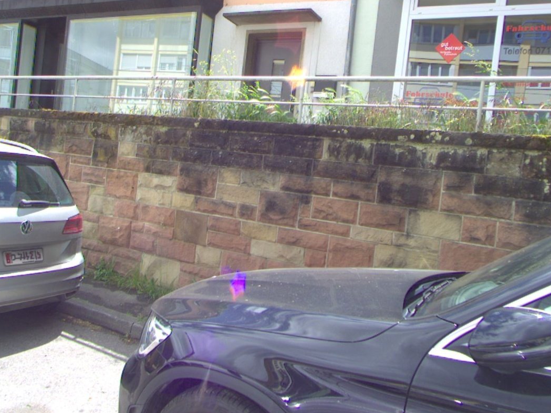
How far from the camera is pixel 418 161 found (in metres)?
4.25

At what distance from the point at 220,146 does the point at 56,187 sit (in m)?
1.59

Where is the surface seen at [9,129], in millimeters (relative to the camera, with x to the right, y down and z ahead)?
(-3574, -999, 6729)

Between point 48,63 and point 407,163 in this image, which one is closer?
point 407,163

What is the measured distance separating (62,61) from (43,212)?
30.4 ft

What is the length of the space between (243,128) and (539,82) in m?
2.50

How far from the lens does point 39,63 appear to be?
11878 mm

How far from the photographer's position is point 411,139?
4259 mm

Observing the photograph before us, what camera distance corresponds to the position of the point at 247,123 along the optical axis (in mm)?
4967

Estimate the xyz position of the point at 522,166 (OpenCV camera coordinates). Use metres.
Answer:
(1.81, -0.29, 3.93)

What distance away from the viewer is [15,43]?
37.9 ft

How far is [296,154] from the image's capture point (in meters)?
4.73

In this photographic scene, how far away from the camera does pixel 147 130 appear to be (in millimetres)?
5563

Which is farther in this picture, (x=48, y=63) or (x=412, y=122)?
(x=48, y=63)

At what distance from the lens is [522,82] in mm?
4023

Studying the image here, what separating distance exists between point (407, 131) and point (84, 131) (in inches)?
149

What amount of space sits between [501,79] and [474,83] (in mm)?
420

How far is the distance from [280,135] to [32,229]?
2.28 metres

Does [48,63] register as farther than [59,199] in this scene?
Yes

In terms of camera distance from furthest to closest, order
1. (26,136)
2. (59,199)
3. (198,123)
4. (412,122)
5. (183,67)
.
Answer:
(183,67), (26,136), (198,123), (412,122), (59,199)

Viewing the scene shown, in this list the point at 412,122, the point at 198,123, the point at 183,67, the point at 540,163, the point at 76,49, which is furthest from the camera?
the point at 76,49

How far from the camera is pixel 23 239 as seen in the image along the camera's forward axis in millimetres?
3914

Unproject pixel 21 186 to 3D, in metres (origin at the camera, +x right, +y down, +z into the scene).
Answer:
(-2.07, -0.16, 4.12)
